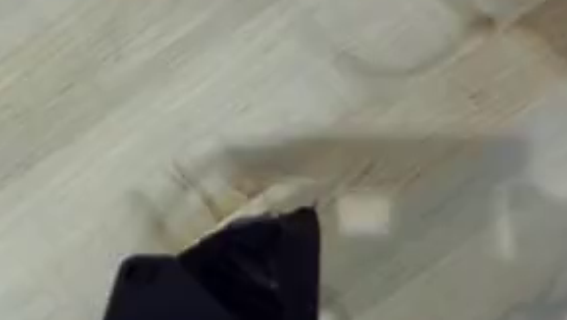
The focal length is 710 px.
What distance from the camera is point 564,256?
40.7cm

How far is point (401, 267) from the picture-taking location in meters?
0.415

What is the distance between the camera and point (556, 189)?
0.410 meters

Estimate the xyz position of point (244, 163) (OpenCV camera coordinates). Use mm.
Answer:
(-23, 2, 428)

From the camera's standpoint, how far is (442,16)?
1.394 ft

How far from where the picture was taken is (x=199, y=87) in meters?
0.434

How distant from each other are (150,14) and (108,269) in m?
0.155

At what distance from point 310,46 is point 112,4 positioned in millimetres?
123

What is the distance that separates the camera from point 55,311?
0.430m

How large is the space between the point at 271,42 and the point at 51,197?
161mm

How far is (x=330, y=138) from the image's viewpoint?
16.72 inches

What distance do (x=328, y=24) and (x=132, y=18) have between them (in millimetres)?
119

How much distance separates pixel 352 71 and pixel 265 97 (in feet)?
0.177

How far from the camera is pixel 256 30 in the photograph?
434 mm

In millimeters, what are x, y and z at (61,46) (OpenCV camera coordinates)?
(-134, -69, 443)

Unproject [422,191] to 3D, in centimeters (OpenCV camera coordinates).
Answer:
(8.2, 1.9, 41.8)

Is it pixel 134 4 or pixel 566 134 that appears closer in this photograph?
pixel 566 134

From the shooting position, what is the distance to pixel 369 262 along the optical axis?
1.367 ft
